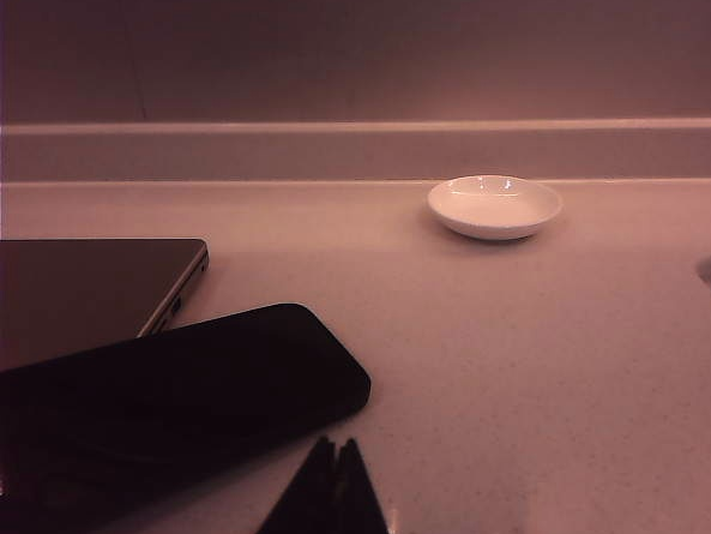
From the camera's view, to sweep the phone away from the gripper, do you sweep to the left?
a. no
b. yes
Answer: b
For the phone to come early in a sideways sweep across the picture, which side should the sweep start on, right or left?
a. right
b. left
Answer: b
